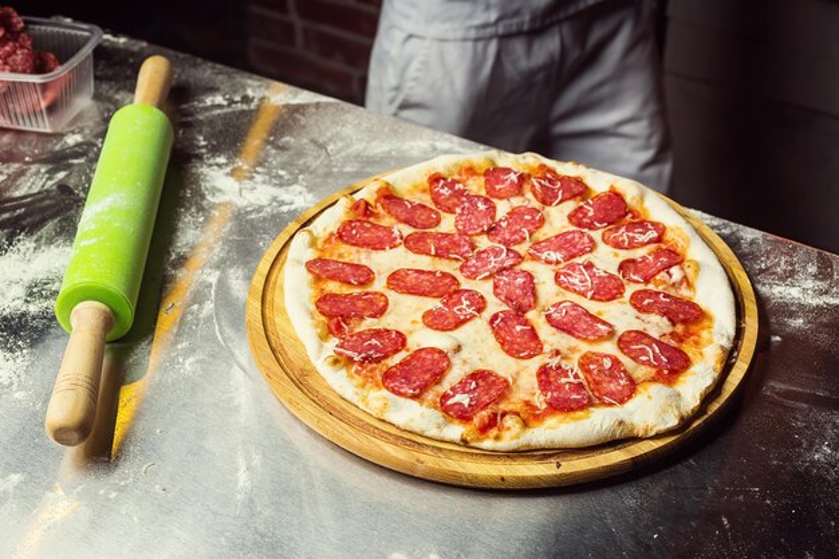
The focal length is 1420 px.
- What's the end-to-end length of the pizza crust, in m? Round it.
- Somewhere around 0.30 meters.
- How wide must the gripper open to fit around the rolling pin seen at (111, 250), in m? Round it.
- 0.05 meters, roughly.
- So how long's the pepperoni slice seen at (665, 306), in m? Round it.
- Best guess, 0.05 meters.
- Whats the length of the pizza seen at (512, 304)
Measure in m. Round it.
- 0.32 meters.
